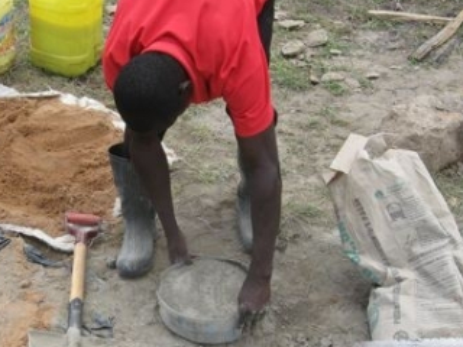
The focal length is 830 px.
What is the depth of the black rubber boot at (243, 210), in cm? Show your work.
Edge pixels: (240, 156), (246, 252)
True span ≈ 40.9 cm
Apparent span = √((246 − 240)² + (252 − 156)²) = 96 px
Distance from the camera = focal length × true span ÷ apparent span = 830 × 40.9 ÷ 96 = 353.6 cm
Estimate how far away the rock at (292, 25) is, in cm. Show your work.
Edge pixels: (277, 25), (305, 25)
True span ≈ 18.2 cm
Apparent span = 305 − 277 = 28 px
Distance from the camera = focal length × true span ÷ apparent span = 830 × 18.2 ÷ 28 = 539.5 cm
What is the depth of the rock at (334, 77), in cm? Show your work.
Edge pixels: (320, 78), (345, 77)
True span ≈ 14.6 cm
Apparent span = √((345 − 320)² + (78 − 77)²) = 25 px
Distance from the camera = focal length × true span ÷ apparent span = 830 × 14.6 ÷ 25 = 484.7 cm
